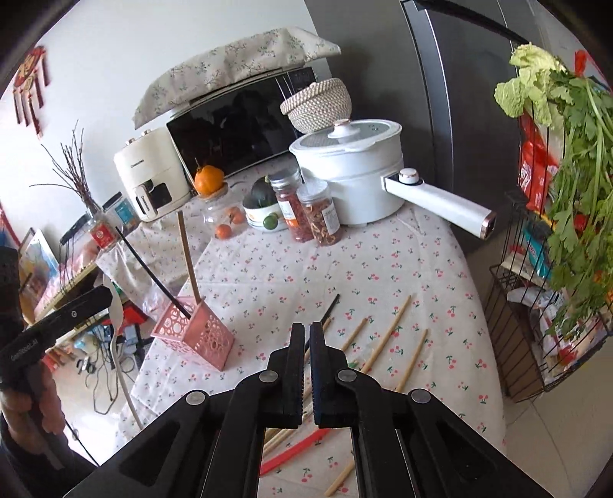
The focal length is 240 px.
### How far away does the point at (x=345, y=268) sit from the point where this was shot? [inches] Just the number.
16.0

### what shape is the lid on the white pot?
round

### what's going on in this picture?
a black gripper reaches over a table with a floral cloth, where chopsticks lie loose near a holder, with a white pot, jars and kitchen appliances behind.

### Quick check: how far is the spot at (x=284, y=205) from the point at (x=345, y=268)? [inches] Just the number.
6.6

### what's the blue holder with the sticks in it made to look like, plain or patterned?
it's pink, not blue, and has a cut-out pattern

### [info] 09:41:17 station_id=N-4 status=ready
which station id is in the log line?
N-4

